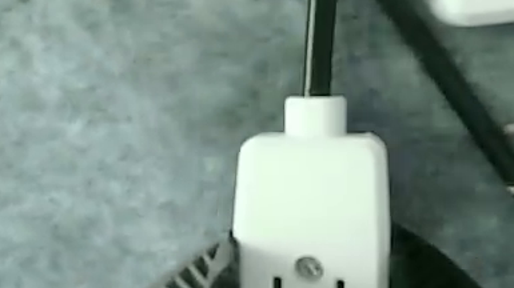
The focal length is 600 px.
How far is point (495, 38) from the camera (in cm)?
12.2
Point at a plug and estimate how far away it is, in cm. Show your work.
Position in the image: (313, 215)
Opposite edges: (237, 243), (388, 248)
Apparent size = √((388 − 237)² + (248 − 243)²) = 151 px
Real size ≈ 2.8 cm
Depth = focal length × real size / apparent size = 600 × 2.8 / 151 = 11.1 cm
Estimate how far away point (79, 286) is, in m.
0.136
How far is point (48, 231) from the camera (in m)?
0.135
